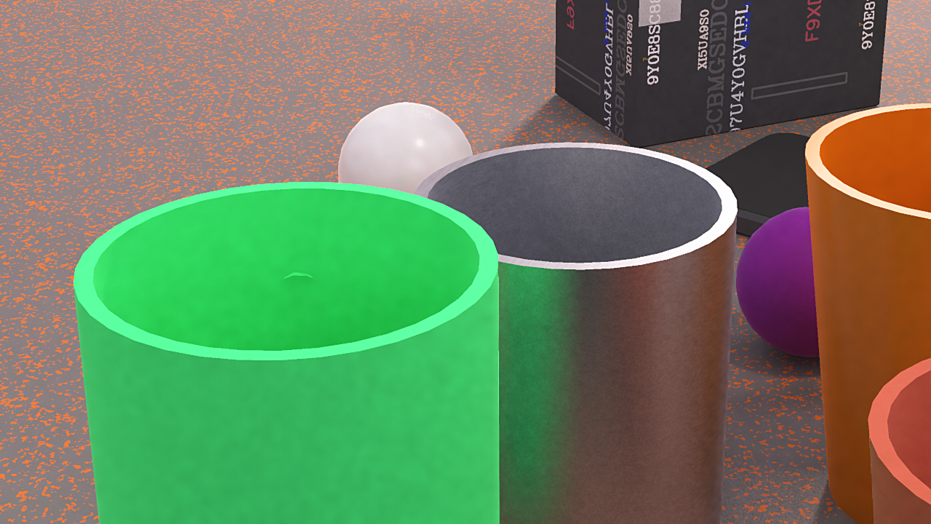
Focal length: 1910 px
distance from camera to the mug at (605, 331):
15 inches
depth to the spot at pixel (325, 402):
11 inches
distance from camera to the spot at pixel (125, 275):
13 inches
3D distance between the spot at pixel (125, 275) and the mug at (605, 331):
4 inches
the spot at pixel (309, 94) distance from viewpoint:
27 inches
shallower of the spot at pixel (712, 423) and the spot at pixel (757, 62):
the spot at pixel (712, 423)
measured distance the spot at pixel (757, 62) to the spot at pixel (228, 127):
7 inches
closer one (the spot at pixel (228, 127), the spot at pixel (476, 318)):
the spot at pixel (476, 318)
